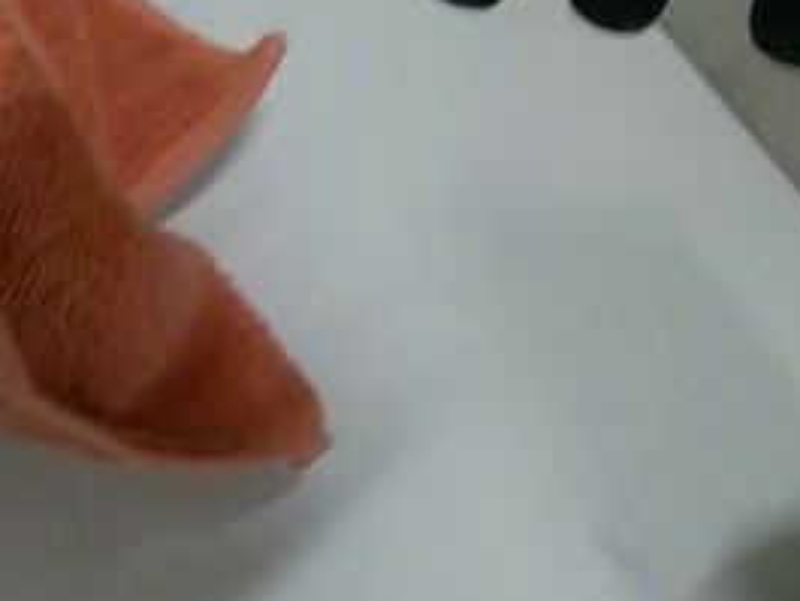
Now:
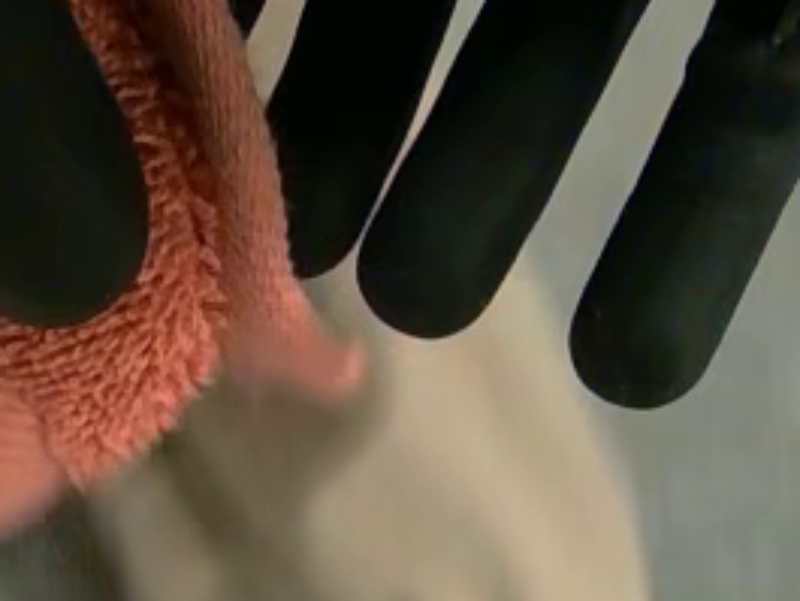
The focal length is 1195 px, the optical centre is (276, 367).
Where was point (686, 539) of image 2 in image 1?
out of view
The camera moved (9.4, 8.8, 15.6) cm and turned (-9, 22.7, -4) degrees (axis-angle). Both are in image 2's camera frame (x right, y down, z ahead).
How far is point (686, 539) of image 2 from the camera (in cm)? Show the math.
In image 1: out of view, so can't triangulate
Depth ≈ 70.9 cm
